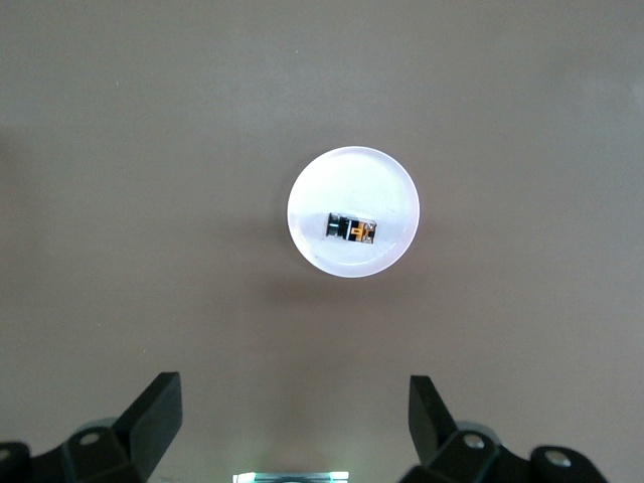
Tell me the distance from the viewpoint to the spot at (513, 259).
587 mm
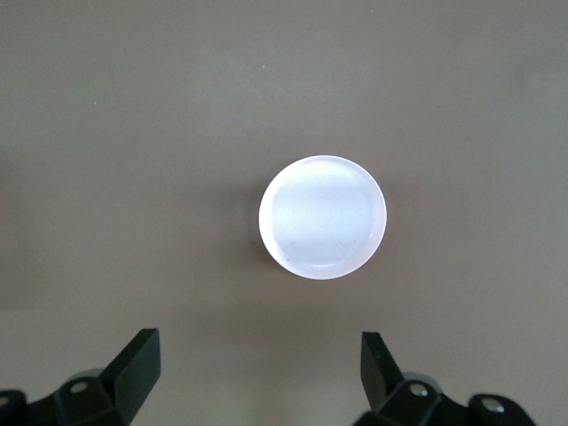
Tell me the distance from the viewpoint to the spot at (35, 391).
582 mm
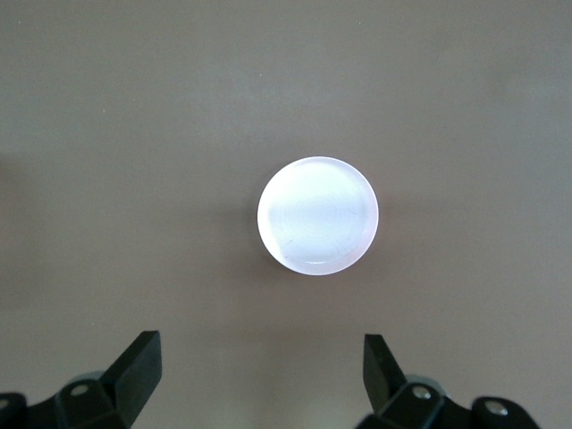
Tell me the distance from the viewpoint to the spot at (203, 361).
594 mm
